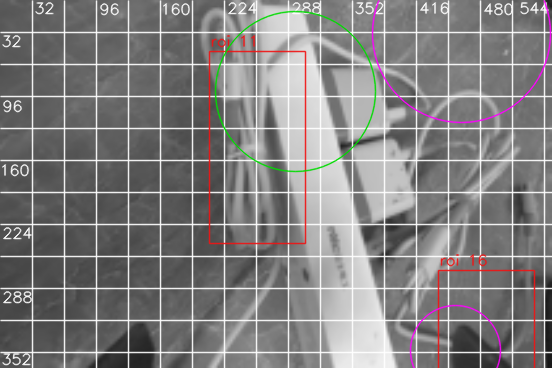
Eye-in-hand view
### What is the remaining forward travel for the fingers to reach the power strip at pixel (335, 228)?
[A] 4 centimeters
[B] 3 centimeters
[A] 4 centimeters

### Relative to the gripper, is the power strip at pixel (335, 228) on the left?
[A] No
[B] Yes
[A] No

